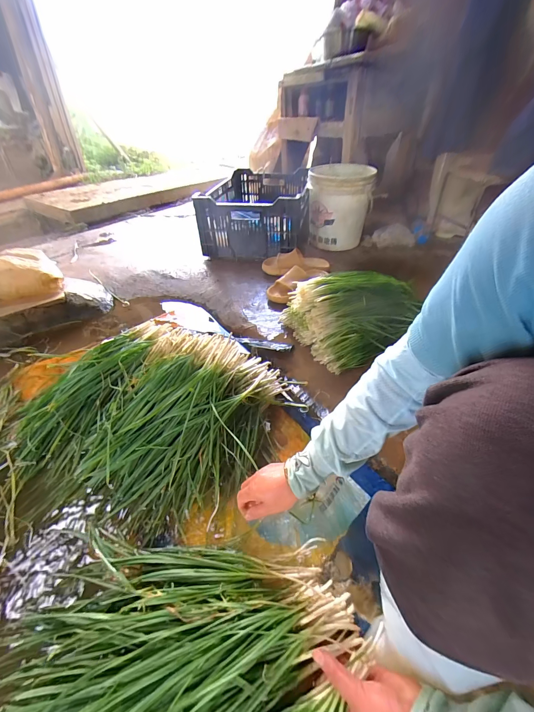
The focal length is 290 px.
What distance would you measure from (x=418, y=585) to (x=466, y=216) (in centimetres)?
156.6

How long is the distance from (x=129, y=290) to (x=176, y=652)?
1033mm

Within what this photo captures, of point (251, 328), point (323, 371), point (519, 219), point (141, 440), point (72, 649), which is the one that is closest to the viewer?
point (519, 219)

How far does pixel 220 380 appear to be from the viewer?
0.629 metres

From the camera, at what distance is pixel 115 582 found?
0.436m

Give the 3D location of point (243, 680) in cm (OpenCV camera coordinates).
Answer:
(-2.8, 38.1, 34.2)

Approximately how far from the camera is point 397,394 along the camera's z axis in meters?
0.368

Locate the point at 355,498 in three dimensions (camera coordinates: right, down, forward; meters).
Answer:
(0.164, 0.265, 0.542)

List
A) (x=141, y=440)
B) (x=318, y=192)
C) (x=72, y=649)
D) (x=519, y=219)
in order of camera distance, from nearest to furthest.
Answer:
(x=519, y=219), (x=72, y=649), (x=141, y=440), (x=318, y=192)

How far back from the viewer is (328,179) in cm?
110.1

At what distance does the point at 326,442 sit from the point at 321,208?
108.7cm

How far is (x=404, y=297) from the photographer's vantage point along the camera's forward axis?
811mm

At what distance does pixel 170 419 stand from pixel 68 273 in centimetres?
93.9

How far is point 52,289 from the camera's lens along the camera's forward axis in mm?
926

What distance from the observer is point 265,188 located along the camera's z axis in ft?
5.265

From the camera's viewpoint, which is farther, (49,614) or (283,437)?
(283,437)

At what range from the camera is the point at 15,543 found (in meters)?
0.489

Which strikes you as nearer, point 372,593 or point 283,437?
point 372,593

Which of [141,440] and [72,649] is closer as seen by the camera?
[72,649]

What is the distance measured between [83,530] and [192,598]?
0.235 m

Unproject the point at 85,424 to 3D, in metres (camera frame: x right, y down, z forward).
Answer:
(-0.396, 0.149, 0.635)

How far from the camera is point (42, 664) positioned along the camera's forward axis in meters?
0.374

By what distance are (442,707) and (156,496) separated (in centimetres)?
45.7
